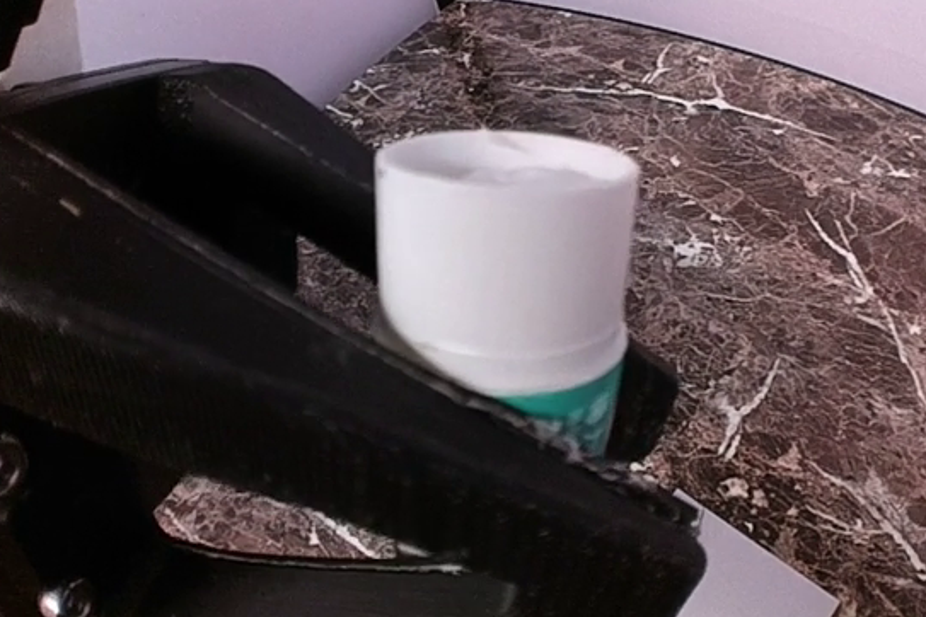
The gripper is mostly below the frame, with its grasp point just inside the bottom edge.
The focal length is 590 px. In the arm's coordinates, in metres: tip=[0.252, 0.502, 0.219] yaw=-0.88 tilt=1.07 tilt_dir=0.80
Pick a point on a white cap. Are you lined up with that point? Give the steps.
White cap: pixel (505, 225)
Spot straight below the gripper: (479, 604)
Gap right in the image: about 0.017 m
Gap up in the image: about 0.018 m
Image right, in the arm's axes = (cos(yaw), sin(yaw)) = (cos(-0.88), sin(-0.88)) = (0.637, -0.771)
Image up, in the arm's axes = (-sin(yaw), cos(yaw)) = (0.771, 0.637)
Move = gap right * image right + gap up * image up = 0.017 * (0.637, -0.771) + 0.018 * (0.771, 0.637) = (0.025, -0.002) m
Target = tip + move = (0.252, 0.502) + (0.025, -0.002) = (0.277, 0.500) m
Length of the move = sqrt(0.025^2 + (-0.002)^2) = 0.025 m
Lined up (within 0.02 m)? 0.025 >= 0.02, so no
